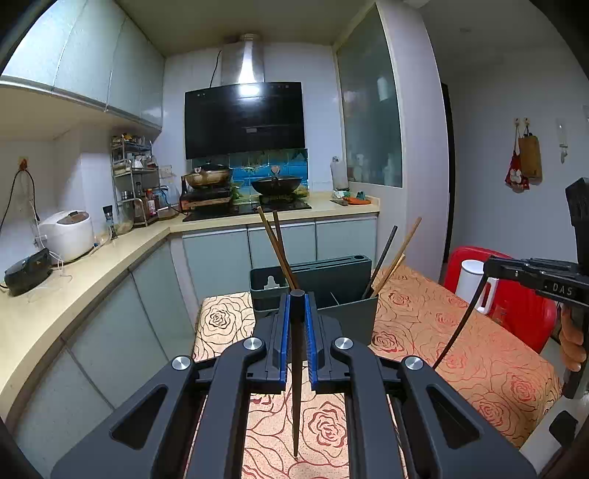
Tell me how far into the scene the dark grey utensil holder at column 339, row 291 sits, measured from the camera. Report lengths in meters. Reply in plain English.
Roughly 0.39 metres from the viewpoint.
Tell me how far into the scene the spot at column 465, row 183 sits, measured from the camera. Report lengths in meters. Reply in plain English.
Roughly 1.80 metres from the viewpoint.
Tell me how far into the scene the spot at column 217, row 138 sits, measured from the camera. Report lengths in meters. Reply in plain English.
Roughly 1.39 metres from the viewpoint.
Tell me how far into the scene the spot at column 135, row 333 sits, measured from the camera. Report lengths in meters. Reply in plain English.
Roughly 0.64 metres from the viewpoint.
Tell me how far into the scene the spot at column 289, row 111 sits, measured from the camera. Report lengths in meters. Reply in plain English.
Roughly 1.42 metres from the viewpoint.
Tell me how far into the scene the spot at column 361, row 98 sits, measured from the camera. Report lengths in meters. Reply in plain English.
Roughly 1.23 metres from the viewpoint.
